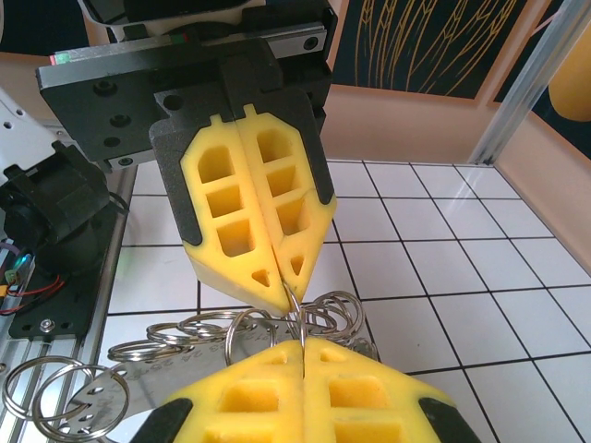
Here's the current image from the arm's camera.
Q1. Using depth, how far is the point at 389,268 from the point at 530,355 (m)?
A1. 0.203

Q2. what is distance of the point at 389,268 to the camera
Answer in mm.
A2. 518

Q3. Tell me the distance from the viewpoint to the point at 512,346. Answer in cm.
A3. 45.9

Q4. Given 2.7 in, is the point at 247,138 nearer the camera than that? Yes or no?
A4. No

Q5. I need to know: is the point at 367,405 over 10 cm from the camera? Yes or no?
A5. No

